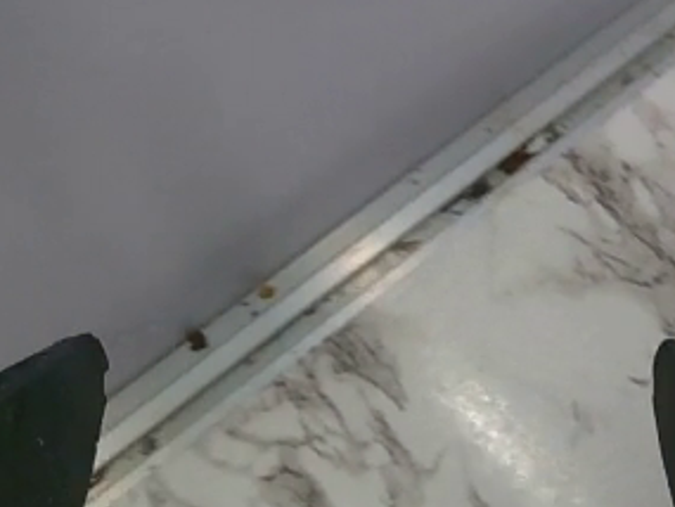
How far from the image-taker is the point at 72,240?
0.290 metres

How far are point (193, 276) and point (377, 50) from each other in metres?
0.112

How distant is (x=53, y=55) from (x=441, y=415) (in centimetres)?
19.9

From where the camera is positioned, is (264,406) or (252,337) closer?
(264,406)

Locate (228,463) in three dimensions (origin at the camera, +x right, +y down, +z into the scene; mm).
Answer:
(-41, 80, 359)

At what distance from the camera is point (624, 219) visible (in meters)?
0.366

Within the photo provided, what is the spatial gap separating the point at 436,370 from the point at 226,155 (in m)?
0.119

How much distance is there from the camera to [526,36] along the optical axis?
15.04 inches

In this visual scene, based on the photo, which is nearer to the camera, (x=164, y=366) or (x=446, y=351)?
(x=446, y=351)

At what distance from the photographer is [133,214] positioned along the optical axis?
30.1cm

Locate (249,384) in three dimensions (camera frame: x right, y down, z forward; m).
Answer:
(-0.034, 0.052, 0.371)

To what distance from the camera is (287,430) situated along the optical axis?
0.360 metres

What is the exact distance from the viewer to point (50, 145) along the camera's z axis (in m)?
0.250

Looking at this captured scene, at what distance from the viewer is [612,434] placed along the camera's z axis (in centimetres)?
34.1

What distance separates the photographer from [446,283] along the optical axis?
14.53 inches

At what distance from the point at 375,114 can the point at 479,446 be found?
0.430 ft

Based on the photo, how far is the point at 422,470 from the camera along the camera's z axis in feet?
1.140

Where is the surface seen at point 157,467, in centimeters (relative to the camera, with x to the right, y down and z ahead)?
(-6.8, 8.2, 36.4)

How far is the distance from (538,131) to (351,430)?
154 mm

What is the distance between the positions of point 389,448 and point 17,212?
0.163 meters
